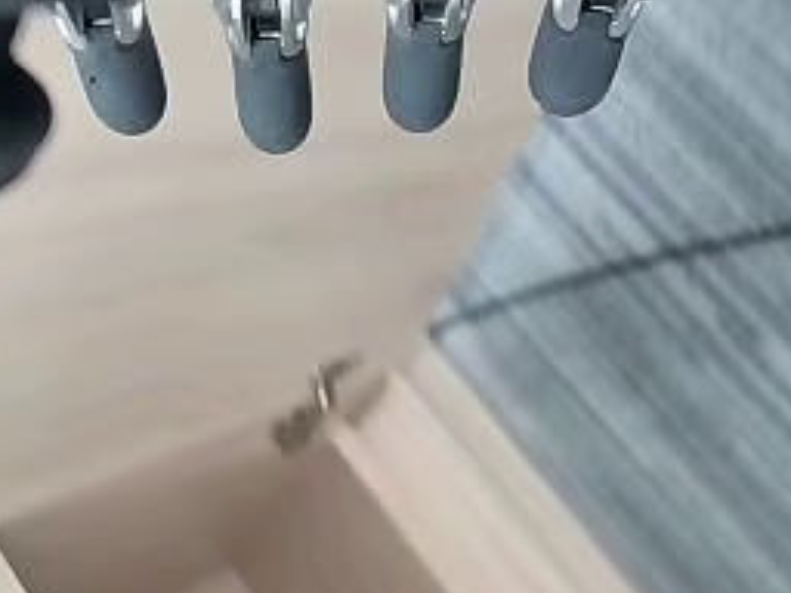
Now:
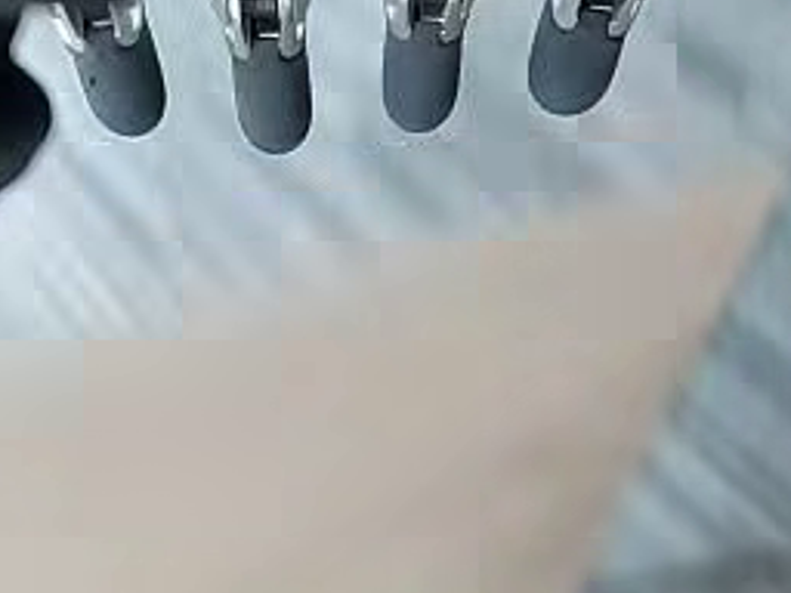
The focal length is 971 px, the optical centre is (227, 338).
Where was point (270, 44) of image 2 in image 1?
on the gripper
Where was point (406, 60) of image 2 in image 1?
on the gripper
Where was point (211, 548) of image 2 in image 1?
out of view
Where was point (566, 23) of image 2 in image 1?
on the gripper
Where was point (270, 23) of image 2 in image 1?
on the gripper
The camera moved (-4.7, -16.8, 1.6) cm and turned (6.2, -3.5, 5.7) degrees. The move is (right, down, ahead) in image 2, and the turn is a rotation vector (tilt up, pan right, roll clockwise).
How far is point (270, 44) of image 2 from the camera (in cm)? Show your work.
Same point in image 1: it moves with the camera, so can't triangulate
Estimated depth ≈ 14.9 cm
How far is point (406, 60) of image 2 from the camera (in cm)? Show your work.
Same point in image 1: it moves with the camera, so can't triangulate
Estimated depth ≈ 17.9 cm
